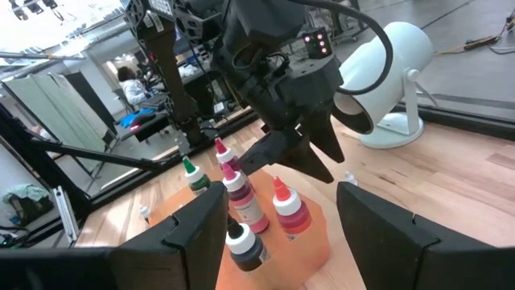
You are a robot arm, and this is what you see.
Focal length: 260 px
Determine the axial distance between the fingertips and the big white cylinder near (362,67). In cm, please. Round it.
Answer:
29 cm
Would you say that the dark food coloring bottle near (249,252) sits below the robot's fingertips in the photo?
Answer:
yes
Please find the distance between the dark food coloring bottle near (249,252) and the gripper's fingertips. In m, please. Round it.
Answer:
0.16 m
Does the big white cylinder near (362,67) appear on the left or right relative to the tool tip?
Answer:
right
